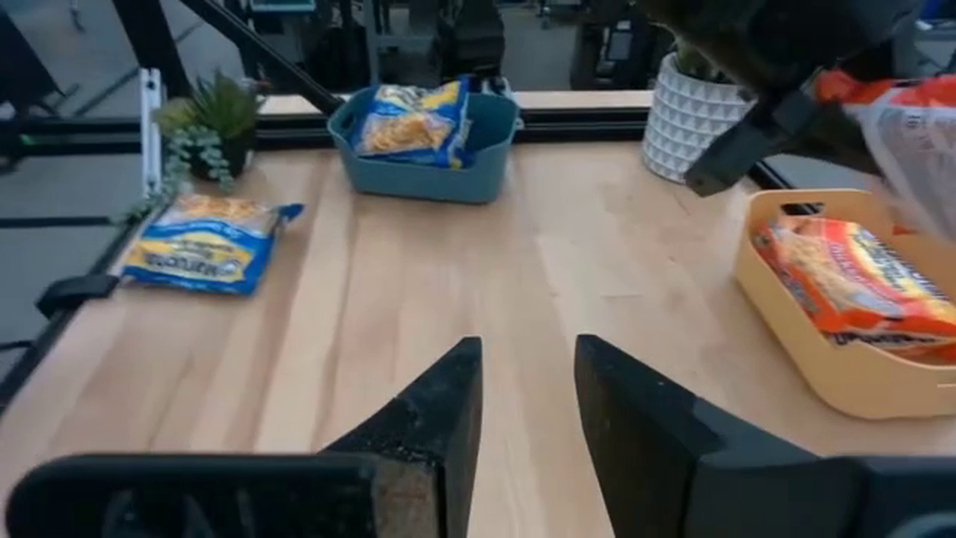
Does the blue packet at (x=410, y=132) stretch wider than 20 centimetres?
No.
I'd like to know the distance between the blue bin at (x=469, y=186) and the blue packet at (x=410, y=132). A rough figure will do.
The 3D distance between the blue bin at (x=469, y=186) and the blue packet at (x=410, y=132) comes to 8 centimetres.
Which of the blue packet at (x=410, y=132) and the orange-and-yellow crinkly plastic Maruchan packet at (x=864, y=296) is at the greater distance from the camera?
Out of the blue packet at (x=410, y=132) and the orange-and-yellow crinkly plastic Maruchan packet at (x=864, y=296), the one further from the camera is the blue packet.
